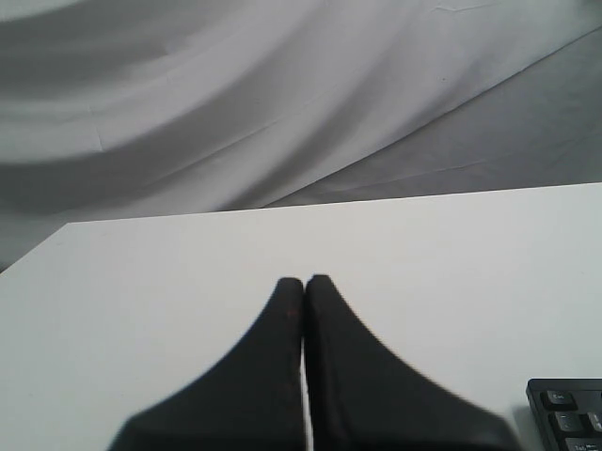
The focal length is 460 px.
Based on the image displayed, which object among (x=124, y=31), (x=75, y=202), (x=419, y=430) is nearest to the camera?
(x=419, y=430)

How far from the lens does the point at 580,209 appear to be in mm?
527

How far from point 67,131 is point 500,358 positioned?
1.110 metres

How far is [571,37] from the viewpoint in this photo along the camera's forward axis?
40.70 inches

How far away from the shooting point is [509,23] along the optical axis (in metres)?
1.035

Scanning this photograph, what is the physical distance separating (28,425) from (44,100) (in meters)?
0.954

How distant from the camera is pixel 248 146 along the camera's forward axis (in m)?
1.190

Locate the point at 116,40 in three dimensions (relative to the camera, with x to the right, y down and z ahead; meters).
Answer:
(-0.415, -0.372, 1.060)

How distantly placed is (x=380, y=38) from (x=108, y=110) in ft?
2.194

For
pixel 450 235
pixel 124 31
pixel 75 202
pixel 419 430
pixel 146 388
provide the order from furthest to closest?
pixel 75 202
pixel 124 31
pixel 450 235
pixel 146 388
pixel 419 430

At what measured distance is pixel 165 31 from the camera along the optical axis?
1065 millimetres

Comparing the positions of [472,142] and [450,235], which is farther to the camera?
[472,142]

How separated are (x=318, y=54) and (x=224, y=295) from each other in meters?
0.763

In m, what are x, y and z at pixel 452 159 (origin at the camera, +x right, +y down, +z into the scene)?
(0.394, -0.117, 1.192)

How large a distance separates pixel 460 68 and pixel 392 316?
846 mm

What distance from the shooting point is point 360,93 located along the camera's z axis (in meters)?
1.123

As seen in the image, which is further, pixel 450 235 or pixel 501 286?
pixel 450 235

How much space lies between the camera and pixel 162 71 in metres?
1.103

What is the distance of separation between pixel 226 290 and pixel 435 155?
0.850 m

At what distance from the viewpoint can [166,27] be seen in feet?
3.483

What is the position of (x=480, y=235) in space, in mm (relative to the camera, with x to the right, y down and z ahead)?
(196, 33, 506)

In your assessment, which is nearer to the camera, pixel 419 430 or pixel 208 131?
pixel 419 430

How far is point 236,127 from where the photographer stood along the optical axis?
1.165 meters
